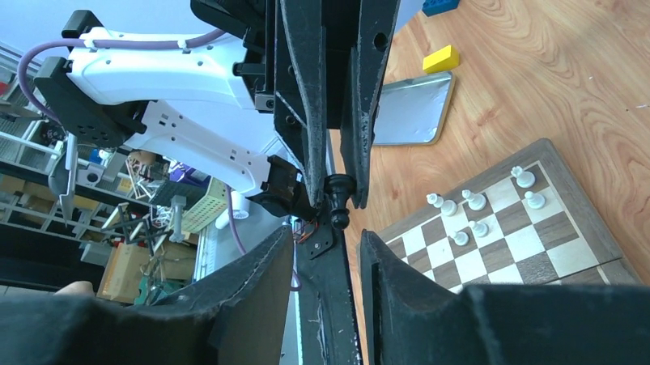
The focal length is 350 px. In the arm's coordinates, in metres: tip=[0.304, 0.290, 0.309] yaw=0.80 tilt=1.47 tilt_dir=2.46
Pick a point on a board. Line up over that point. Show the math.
Board: at (549, 246)
Spot straight below the gripper: (548, 328)
Error right in the image ≈ 0.029 m
Error up in the image ≈ 0.068 m
Image right, in the arm's axes = (cos(yaw), sin(yaw)) = (cos(0.80), sin(0.80)) = (0.697, 0.717)
Image up, in the arm's axes = (-sin(yaw), cos(yaw)) = (-0.717, 0.697)
Move = error right * image right + error up * image up = 0.029 * (0.697, 0.717) + 0.068 * (-0.717, 0.697) = (-0.029, 0.068) m
New position = tip + move = (0.304, 0.290) + (-0.029, 0.068) = (0.275, 0.358) m
Length of the move = sqrt((-0.029)^2 + 0.068^2) = 0.074 m
Lined up before moving (within 0.02 m)? 0.074 >= 0.02, so no
